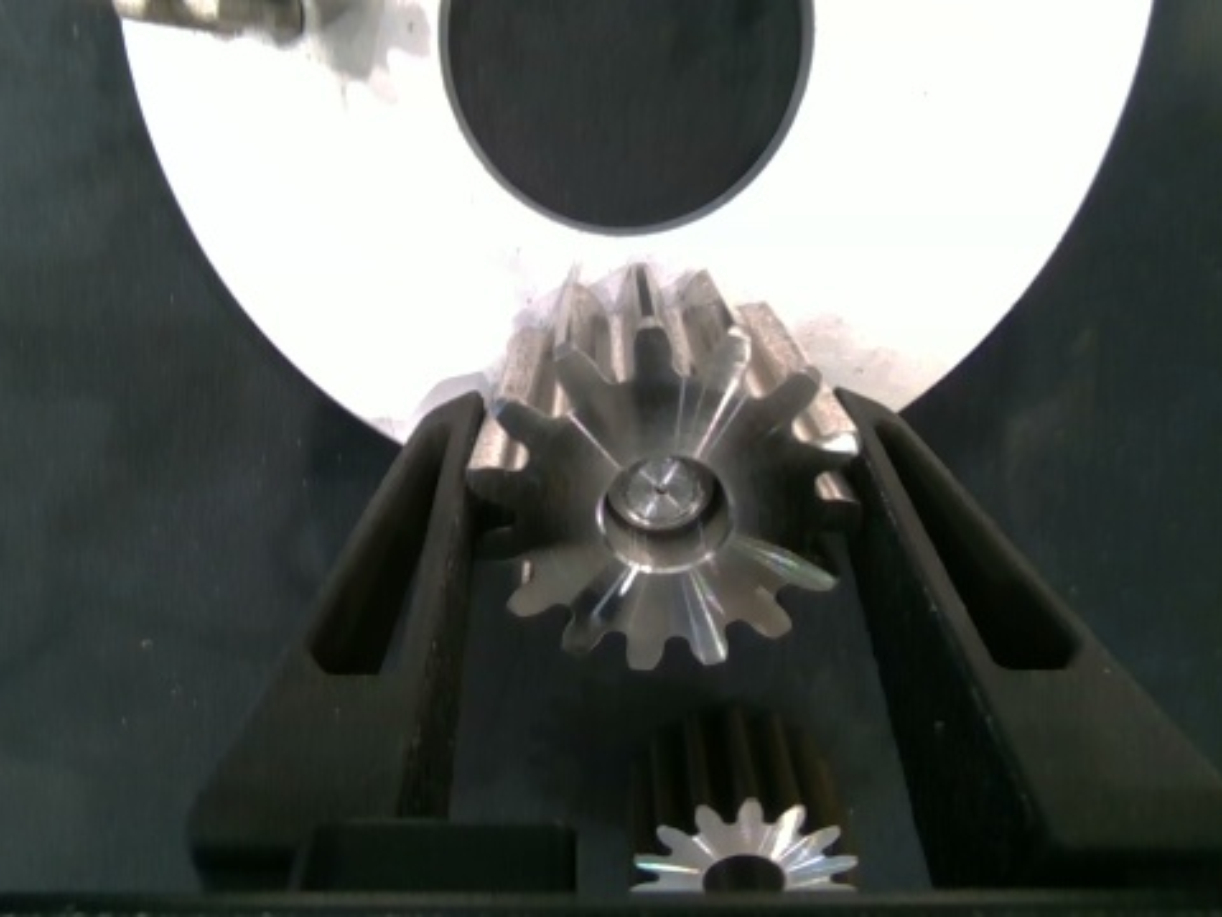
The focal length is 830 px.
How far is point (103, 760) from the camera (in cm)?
17.6
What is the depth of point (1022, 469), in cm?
14.0
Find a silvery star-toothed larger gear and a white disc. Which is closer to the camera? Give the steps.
Silvery star-toothed larger gear: at (663, 447), depth: about 10.0 cm
White disc: at (380, 253), depth: about 12.4 cm
Depths: 10.0 < 12.4
Closer: silvery star-toothed larger gear
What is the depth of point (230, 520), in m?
0.151
